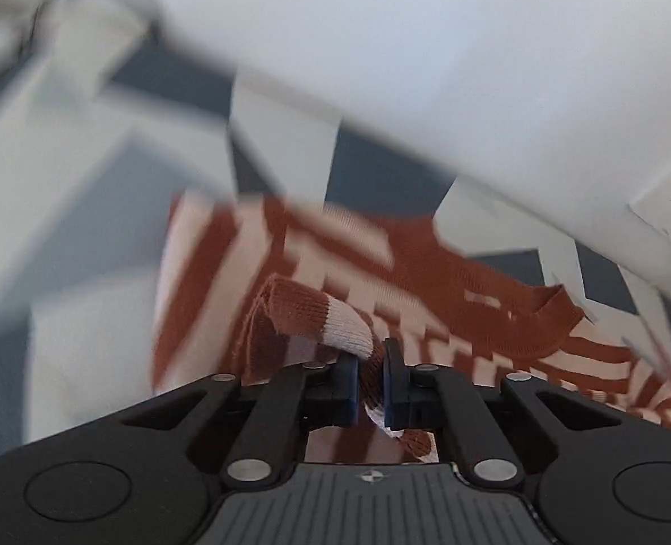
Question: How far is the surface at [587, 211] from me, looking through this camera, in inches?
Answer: 15

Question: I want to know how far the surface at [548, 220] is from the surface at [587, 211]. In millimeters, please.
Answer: 46

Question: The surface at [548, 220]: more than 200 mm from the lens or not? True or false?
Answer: True

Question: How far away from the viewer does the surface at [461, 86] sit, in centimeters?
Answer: 31

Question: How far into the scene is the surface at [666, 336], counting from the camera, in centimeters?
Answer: 40

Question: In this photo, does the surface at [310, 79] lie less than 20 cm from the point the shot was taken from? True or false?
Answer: False

